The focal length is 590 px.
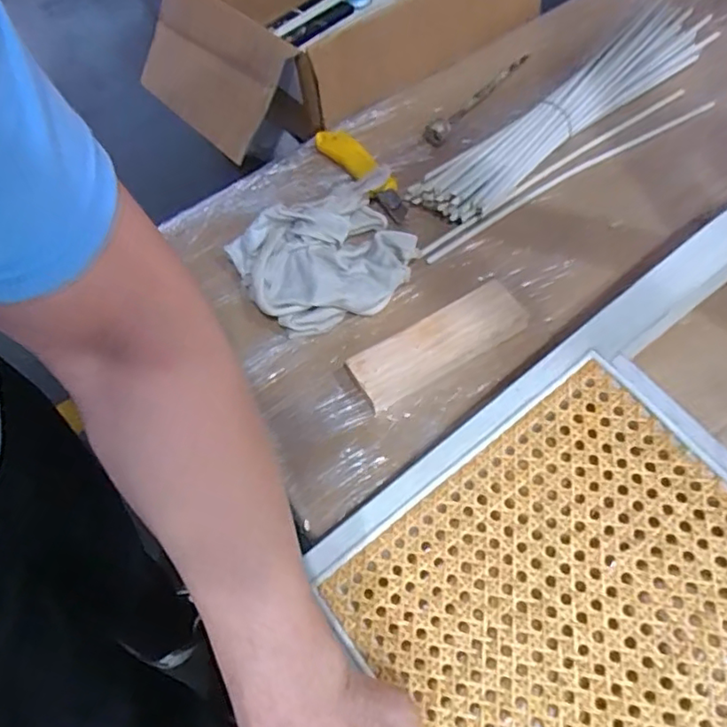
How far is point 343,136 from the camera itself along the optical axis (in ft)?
2.337

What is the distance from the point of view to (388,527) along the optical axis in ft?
1.467

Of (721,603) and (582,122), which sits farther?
(582,122)

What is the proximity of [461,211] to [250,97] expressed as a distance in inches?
11.62

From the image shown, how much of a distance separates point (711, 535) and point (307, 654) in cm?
27.9

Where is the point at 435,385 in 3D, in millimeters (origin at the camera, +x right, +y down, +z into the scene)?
(65, 20, 533)

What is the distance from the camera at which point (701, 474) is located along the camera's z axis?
41.5 cm

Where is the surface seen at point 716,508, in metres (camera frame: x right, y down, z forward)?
(0.240, 0.099, 0.404)

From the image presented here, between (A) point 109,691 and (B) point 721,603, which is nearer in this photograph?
(B) point 721,603

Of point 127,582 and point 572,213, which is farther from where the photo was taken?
point 127,582

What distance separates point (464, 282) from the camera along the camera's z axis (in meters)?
0.606

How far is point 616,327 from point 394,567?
250 millimetres

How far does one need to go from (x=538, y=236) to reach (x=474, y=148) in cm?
11.7

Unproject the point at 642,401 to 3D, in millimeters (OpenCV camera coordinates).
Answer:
(207, 28, 442)

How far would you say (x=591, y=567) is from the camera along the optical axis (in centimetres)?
40.5

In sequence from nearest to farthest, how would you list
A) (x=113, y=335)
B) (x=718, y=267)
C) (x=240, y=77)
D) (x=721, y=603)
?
(x=113, y=335), (x=721, y=603), (x=718, y=267), (x=240, y=77)

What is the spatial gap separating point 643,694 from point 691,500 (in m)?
0.129

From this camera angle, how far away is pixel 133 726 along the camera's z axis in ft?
2.111

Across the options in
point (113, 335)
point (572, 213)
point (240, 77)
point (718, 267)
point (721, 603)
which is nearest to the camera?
point (113, 335)

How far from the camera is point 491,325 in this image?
547mm

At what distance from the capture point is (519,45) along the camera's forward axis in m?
0.798

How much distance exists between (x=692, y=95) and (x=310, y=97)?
45.2 cm

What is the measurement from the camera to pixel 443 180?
0.614 m
